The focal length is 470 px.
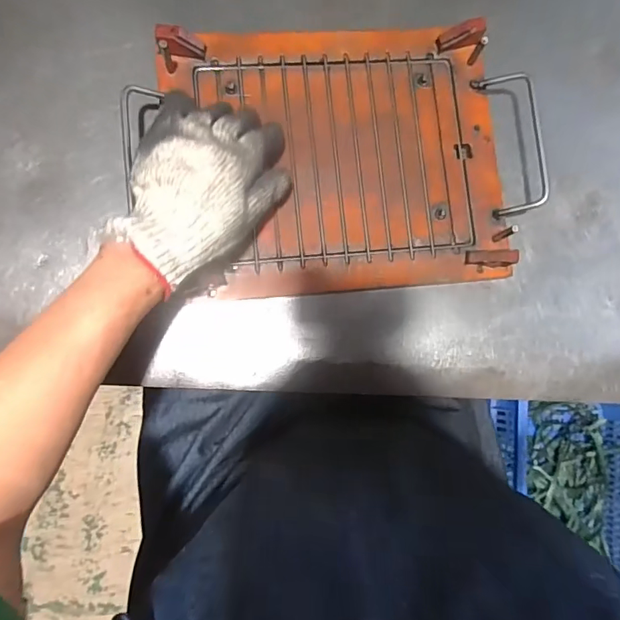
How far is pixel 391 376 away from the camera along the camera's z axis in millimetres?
431

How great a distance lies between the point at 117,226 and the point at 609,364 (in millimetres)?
452

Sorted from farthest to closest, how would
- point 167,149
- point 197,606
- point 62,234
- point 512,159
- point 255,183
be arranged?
point 512,159 > point 62,234 > point 255,183 > point 167,149 > point 197,606

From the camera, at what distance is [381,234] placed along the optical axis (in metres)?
0.426

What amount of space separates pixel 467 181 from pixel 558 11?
0.211m

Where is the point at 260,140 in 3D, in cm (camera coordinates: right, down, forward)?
(-3.8, -12.9, 35.7)

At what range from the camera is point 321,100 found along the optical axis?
0.433 metres

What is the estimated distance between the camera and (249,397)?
507 millimetres

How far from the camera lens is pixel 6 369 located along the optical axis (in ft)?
0.853

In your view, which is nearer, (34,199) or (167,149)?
(167,149)

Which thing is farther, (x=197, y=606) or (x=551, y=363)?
(x=551, y=363)

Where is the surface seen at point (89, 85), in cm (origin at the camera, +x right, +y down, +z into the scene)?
(-20.2, -20.5, 42.6)

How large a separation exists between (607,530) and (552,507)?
7.15 inches

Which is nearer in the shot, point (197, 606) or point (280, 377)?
point (197, 606)

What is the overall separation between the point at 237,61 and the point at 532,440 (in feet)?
3.521

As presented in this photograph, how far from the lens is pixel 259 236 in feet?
1.351

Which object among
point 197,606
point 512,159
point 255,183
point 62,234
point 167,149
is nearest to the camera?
point 197,606

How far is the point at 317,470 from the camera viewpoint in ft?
1.016

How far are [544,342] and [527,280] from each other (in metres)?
0.061

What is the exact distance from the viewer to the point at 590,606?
0.741 feet

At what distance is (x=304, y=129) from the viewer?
42.8 centimetres

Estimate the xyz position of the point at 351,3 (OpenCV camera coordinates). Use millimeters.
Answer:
(41, -309, 469)

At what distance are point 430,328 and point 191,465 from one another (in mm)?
262
